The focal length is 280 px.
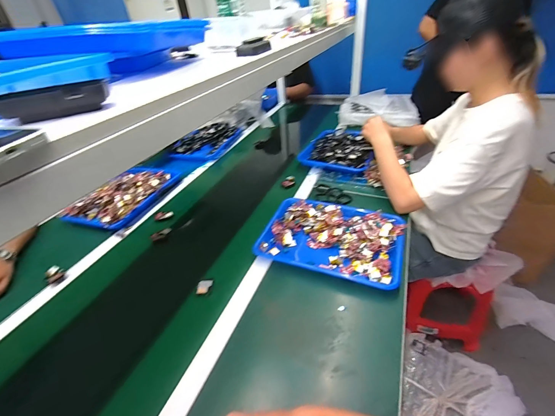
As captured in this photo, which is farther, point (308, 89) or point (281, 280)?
point (308, 89)

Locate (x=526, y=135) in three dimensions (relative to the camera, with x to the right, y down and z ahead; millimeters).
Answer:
(606, -176, 677)

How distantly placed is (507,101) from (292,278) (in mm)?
683

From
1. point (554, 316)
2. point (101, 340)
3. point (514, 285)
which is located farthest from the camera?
point (514, 285)

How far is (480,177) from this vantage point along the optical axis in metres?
0.693

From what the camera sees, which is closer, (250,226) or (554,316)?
(250,226)

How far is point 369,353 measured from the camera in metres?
0.542

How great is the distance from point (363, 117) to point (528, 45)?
652 mm

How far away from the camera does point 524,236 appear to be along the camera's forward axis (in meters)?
1.310

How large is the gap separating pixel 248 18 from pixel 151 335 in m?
1.196

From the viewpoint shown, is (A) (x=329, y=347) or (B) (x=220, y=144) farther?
(B) (x=220, y=144)

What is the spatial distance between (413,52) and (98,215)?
1044 mm

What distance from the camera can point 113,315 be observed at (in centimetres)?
63.4

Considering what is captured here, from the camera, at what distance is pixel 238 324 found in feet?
1.765

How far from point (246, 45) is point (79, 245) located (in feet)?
2.604

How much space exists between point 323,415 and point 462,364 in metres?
0.808

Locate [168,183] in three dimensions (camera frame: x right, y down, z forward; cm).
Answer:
(-38.0, -8.6, 97.1)

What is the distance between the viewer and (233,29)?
46.05 inches

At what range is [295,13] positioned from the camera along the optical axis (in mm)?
1137

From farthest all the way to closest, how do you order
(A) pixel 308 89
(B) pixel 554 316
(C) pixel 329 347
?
(A) pixel 308 89 > (B) pixel 554 316 > (C) pixel 329 347

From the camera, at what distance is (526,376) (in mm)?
1010

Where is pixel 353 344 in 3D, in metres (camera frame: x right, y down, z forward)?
(0.151, 0.270, 0.550)

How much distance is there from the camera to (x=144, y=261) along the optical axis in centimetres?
73.7
